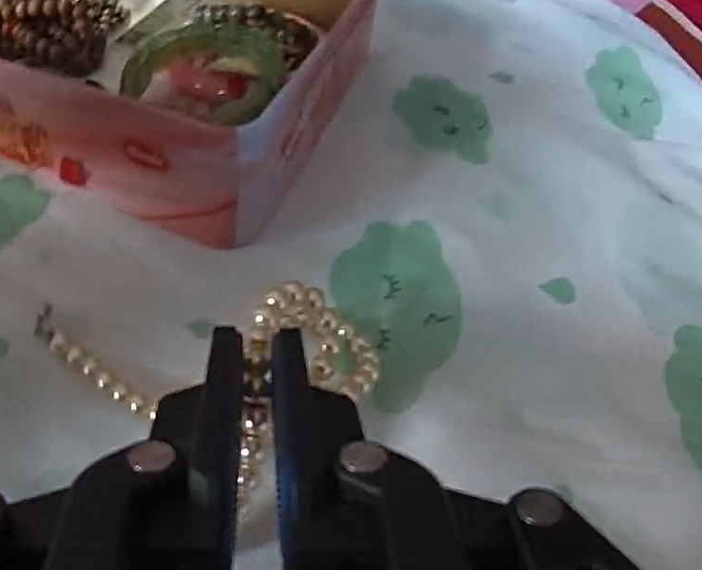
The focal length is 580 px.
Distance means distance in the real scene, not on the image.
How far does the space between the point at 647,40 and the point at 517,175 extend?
0.630 feet

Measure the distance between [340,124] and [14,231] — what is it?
0.440ft

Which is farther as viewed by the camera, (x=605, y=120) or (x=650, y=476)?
(x=605, y=120)

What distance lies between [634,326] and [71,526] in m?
0.18

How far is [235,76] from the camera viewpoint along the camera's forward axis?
0.715 feet

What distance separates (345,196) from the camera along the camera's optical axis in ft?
0.67

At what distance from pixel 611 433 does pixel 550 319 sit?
0.04 meters

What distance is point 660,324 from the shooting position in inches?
7.30

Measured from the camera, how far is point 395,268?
0.614 feet

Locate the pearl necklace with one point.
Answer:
(324, 338)

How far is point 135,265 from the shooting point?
0.17 m

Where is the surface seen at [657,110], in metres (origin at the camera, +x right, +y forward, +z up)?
(0.169, 0.268, 0.085)

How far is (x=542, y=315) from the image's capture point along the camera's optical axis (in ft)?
0.60

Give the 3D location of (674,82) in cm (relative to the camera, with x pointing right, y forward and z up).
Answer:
(19.1, 27.8, 10.5)

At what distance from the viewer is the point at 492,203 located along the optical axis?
21.2 cm

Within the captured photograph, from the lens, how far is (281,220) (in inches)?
7.60

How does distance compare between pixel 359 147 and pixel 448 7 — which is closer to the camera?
pixel 359 147

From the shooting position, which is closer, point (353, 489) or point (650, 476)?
point (353, 489)
